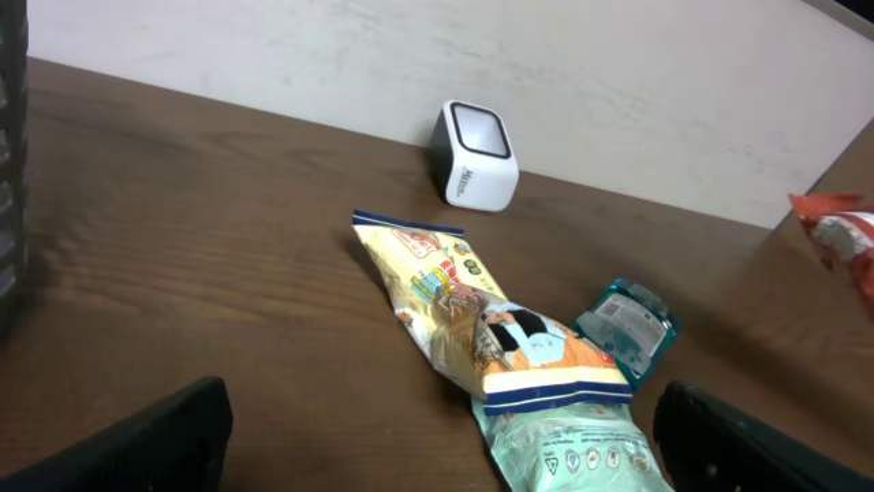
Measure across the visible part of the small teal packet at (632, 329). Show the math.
Physical span ≈ 6.6 cm
Edges: (601, 298), (659, 356)
Span in the image = sqrt((659 - 601)^2 + (356 - 298)^2) = 82 px
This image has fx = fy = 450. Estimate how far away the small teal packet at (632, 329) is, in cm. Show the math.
Depth = focal length * physical span / span in the image = 450 * 6.6 / 82 = 36.2 cm
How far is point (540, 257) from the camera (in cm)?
49.6
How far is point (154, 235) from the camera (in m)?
0.322
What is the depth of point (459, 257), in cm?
38.7
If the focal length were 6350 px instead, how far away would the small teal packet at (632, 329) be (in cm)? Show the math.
Depth = focal length * physical span / span in the image = 6350 * 6.6 / 82 = 511.1 cm
